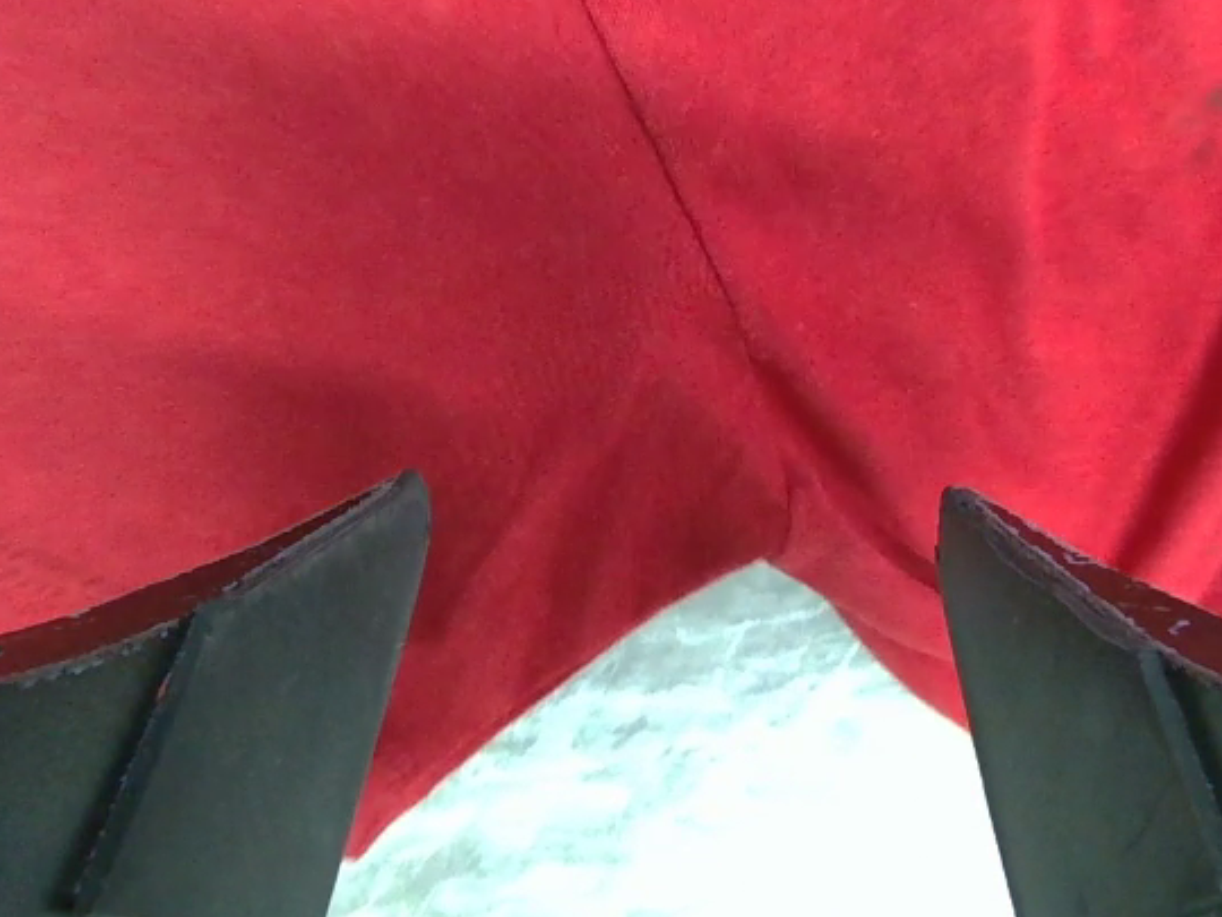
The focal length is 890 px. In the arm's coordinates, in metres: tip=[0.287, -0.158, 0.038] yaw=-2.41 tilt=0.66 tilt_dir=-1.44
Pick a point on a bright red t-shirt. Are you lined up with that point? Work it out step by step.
Bright red t-shirt: at (713, 204)
Where the gripper would land if lowered straight down: (636, 452)
Offset right in the picture ~ 0.015 m
Offset up in the picture ~ 0.047 m
Picture right, in the arm's axes = (cos(yaw), sin(yaw)) = (cos(-2.41), sin(-2.41)) = (-0.744, -0.668)
Picture up, in the arm's axes = (-sin(yaw), cos(yaw)) = (0.668, -0.744)
Move = offset right * picture right + offset up * picture up = 0.015 * (-0.744, -0.668) + 0.047 * (0.668, -0.744) = (0.020, -0.045) m
New position = tip + move = (0.287, -0.158) + (0.020, -0.045) = (0.307, -0.203) m
Length of the move = sqrt(0.020**2 + (-0.045)**2) = 0.049 m
Lined up (within 0.02 m)? 0.049 >= 0.02, so no
